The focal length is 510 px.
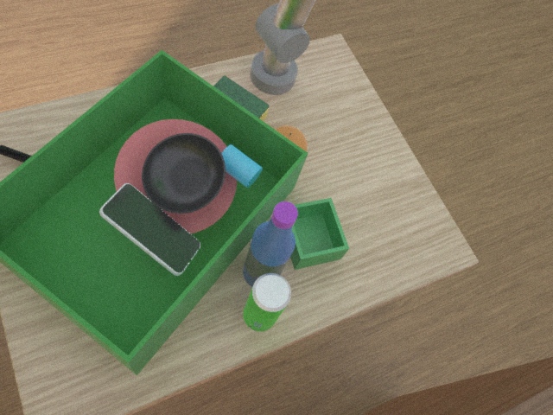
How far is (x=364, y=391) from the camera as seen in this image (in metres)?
1.415

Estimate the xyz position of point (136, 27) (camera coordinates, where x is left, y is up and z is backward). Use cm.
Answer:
(51.3, 65.8, -184.5)

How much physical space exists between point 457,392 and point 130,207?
2.188 ft

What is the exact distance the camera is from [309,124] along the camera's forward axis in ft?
3.166

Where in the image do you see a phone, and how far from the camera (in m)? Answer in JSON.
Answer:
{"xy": [150, 228], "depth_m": 0.720}

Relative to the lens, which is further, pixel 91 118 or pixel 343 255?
pixel 343 255

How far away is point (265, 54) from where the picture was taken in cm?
92.6

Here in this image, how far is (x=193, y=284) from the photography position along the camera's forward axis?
0.675 m

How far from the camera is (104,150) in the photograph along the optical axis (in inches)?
34.06

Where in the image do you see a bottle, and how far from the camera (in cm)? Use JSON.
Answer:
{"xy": [271, 244], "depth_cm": 66.5}

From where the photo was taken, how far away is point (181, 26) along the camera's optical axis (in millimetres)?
1880

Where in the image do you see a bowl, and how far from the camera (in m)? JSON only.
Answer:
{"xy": [183, 173], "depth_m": 0.777}

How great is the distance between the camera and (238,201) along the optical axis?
2.850 ft

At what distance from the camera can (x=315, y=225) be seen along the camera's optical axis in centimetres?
87.2

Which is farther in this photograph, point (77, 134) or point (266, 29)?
point (266, 29)

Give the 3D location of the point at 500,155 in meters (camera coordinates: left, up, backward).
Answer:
(-0.824, 0.192, -1.857)

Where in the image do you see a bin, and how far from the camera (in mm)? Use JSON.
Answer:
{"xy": [317, 234], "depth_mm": 865}

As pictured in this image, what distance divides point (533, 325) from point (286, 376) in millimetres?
806

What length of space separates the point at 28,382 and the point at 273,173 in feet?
1.617

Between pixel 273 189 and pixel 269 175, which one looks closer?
pixel 273 189

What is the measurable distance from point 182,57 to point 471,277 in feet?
4.083
